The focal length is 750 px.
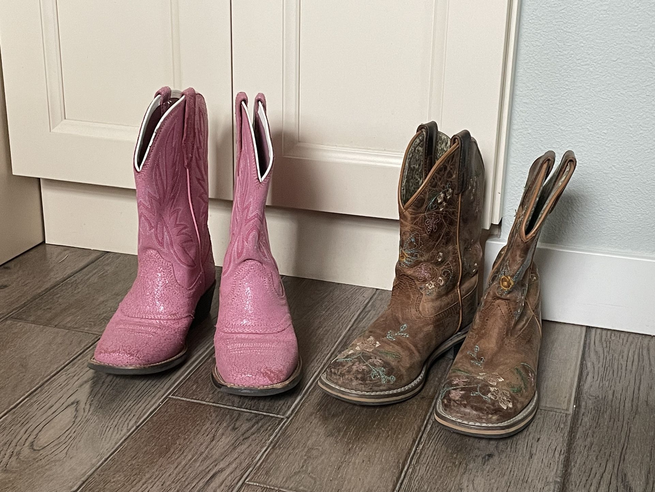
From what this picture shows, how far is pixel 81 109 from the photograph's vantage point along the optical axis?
4.88 feet

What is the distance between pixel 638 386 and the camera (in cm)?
115

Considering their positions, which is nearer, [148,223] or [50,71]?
[148,223]

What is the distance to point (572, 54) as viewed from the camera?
123 centimetres

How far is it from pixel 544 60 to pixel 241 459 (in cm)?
81

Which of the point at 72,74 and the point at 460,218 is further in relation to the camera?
the point at 72,74

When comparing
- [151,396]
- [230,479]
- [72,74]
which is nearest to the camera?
[230,479]

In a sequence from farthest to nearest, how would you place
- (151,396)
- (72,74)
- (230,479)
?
1. (72,74)
2. (151,396)
3. (230,479)

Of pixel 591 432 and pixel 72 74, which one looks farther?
pixel 72 74

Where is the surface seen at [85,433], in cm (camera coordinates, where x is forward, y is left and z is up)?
(101, 33, -25)

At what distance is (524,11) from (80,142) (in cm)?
88

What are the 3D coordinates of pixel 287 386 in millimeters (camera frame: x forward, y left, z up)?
(1085, 58, -204)

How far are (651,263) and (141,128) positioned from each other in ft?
2.88

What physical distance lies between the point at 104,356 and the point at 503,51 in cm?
80

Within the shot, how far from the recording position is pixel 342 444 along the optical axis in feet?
3.28

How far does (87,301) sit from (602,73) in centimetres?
100

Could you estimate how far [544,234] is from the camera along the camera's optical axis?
1343mm

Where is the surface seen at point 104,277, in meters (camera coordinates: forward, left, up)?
(1.52, 0.46, -0.06)

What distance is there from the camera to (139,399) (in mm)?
1098

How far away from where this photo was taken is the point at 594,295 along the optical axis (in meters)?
1.33

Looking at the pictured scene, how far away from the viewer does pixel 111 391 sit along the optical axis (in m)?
1.12

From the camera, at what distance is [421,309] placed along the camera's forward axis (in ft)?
3.87

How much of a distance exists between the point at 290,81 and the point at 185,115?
0.25 m
